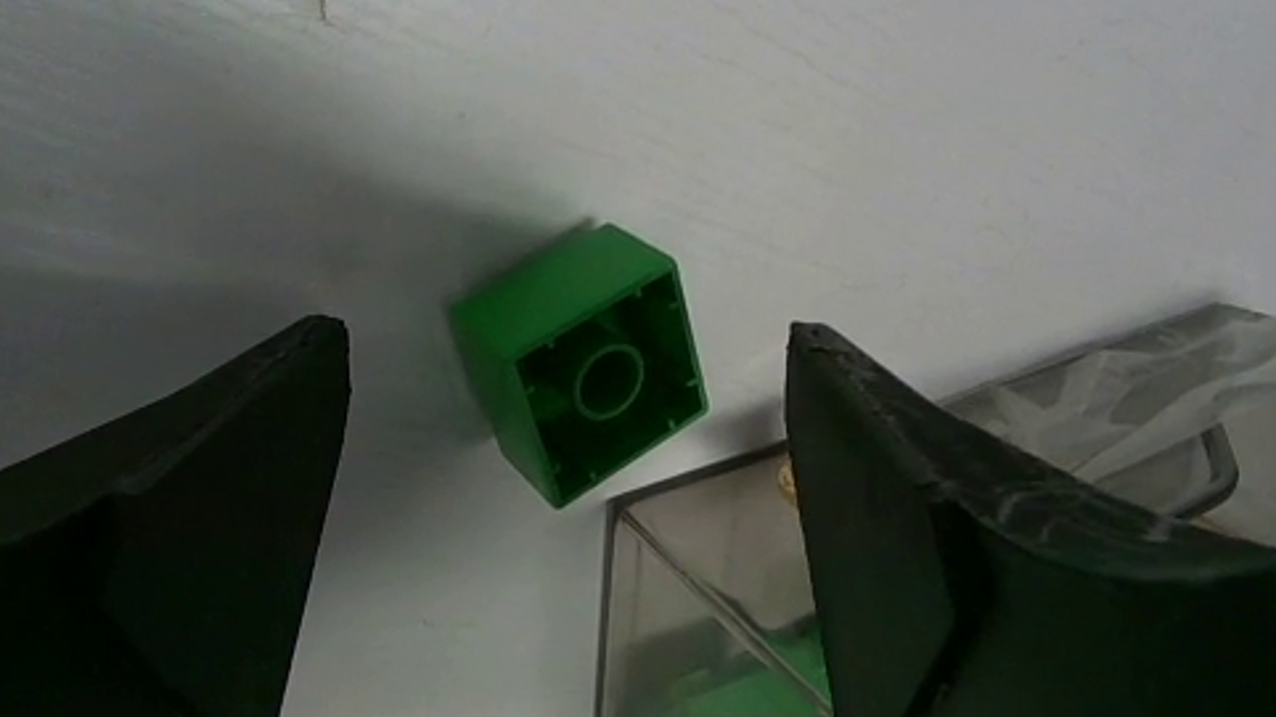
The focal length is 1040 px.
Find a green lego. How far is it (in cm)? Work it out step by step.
Position in the image: (575, 342)
Endpoints: (488, 417), (682, 298)
Size in the image = √((682 - 488)² + (417 - 298)²) = 228 px
Real size ≈ 3.8 cm
Depth = focal length · real size / size in the image = 1040 · 3.8 / 228 = 17.3 cm
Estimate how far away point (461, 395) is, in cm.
17.6
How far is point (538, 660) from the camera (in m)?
0.207
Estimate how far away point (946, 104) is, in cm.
22.2
